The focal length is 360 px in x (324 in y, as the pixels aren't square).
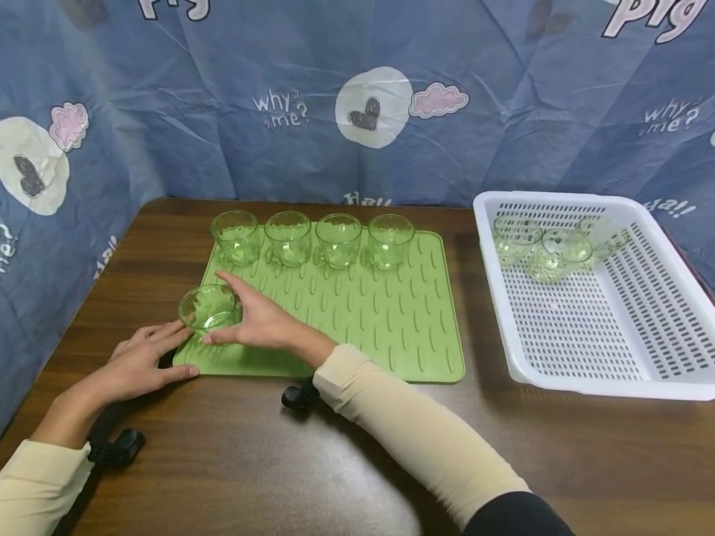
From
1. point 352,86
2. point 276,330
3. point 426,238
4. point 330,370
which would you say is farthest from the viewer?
point 426,238

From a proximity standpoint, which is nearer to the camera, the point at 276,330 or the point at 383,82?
the point at 276,330

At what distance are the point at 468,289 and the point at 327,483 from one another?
36.5cm

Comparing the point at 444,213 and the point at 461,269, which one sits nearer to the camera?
the point at 461,269

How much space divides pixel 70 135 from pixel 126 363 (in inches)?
14.25

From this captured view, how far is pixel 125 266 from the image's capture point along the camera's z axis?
60.9cm

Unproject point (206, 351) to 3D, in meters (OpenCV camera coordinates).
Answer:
(-0.212, 0.130, 0.499)

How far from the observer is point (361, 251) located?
62.4 centimetres

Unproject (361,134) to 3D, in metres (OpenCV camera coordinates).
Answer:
(0.006, -0.231, 0.560)

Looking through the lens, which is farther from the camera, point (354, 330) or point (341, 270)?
point (341, 270)

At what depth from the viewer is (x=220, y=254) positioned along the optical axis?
0.615 metres

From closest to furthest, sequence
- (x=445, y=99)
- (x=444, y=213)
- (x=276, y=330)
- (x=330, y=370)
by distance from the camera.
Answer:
(x=330, y=370)
(x=276, y=330)
(x=445, y=99)
(x=444, y=213)

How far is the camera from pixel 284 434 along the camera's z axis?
44.0 centimetres

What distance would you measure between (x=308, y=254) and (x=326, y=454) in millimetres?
334

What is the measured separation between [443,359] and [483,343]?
6.8cm

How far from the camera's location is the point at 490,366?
0.507m

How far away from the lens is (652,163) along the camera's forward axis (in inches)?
24.62

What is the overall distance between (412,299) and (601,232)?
0.341 m

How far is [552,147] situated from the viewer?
60.4 cm

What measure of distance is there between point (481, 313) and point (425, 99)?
14.76 inches

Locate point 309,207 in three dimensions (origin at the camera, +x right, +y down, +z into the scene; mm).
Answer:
(-95, -132, 709)

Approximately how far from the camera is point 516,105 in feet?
1.850

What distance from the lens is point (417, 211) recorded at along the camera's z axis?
0.714m
